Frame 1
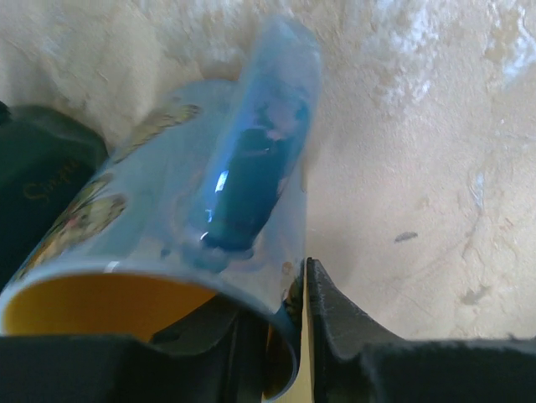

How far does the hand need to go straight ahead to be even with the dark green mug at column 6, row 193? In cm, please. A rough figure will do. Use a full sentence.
In the gripper's forward direction, the gap from the tips to the dark green mug at column 6, row 193 measures 1 centimetre.
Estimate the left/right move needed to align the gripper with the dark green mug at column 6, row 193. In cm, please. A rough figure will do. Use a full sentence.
Compared with the fingertips, the dark green mug at column 6, row 193 sits off to the side by 10 centimetres to the left.
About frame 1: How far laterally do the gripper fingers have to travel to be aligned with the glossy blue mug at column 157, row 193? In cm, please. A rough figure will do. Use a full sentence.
The lateral shift required before the jaws line up with the glossy blue mug at column 157, row 193 is 3 centimetres to the left.
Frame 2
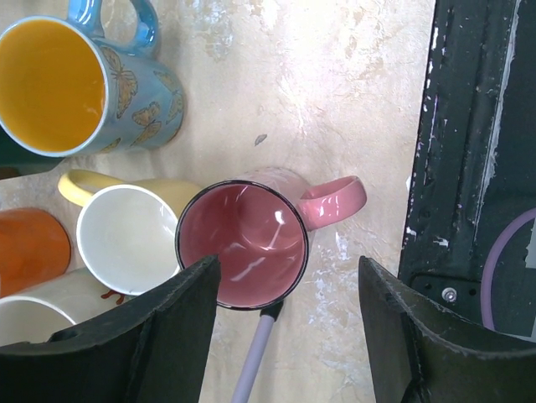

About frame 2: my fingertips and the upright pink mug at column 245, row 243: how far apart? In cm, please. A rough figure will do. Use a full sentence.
Measured from the fingertips, the upright pink mug at column 245, row 243 is 19 centimetres away.
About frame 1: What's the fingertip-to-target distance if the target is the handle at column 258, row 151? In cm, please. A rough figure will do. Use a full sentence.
From the end effector fingertips to the handle at column 258, row 151 it is 8 centimetres.
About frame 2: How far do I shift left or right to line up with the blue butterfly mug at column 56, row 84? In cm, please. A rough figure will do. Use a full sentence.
The sideways correction needed to align the end effector with the blue butterfly mug at column 56, row 84 is 18 centimetres to the left.
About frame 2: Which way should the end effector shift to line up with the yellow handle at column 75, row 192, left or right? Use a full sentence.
Relative to my fingers, the yellow handle at column 75, row 192 is on my left.
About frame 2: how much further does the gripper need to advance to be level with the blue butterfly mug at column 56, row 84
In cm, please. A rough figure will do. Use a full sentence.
Counting only the direction the gripper points, the blue butterfly mug at column 56, row 84 is ahead of the jaw tips by 17 centimetres.
